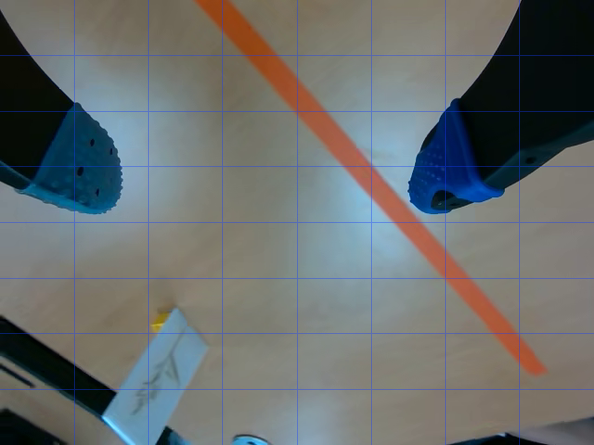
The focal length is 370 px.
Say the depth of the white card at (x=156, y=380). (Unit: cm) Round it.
40 cm
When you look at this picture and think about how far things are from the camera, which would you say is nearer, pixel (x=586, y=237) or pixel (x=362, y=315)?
pixel (x=586, y=237)
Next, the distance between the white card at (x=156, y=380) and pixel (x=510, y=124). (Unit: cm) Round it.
43 cm
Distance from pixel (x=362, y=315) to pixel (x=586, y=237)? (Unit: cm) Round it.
21 cm
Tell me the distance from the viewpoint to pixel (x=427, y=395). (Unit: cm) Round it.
43 cm
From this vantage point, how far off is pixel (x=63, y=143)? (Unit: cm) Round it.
8 cm
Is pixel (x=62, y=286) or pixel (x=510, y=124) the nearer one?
pixel (x=510, y=124)
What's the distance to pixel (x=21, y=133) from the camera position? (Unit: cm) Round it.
7 cm
